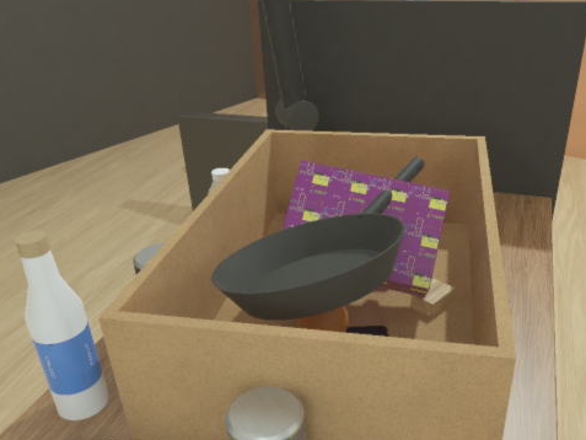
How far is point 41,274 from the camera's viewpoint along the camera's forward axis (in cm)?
61.6

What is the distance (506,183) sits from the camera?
3.867ft

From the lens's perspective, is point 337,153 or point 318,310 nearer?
point 318,310

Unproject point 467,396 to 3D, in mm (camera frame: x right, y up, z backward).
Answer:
(161, -163, -515)

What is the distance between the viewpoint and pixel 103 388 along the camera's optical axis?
0.703 meters

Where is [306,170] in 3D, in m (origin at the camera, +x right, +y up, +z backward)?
(0.020, 0.072, -0.836)

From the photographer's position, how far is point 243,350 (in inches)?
21.83

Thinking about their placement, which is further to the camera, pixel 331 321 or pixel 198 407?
pixel 331 321

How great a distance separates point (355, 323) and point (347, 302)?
0.708ft

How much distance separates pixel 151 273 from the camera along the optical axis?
655 mm

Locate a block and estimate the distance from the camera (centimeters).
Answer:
[434, 299], 81.8 centimeters

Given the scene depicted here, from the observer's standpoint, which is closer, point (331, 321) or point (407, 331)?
point (331, 321)

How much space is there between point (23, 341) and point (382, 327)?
70.36 inches

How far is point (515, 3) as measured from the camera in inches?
40.66

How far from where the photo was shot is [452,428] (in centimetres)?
53.7

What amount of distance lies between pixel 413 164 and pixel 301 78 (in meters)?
0.393

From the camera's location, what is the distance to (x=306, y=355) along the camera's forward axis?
539mm

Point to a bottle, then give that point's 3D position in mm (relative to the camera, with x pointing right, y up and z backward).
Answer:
(60, 333), at (-252, -124, -635)

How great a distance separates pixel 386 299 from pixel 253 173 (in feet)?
1.036
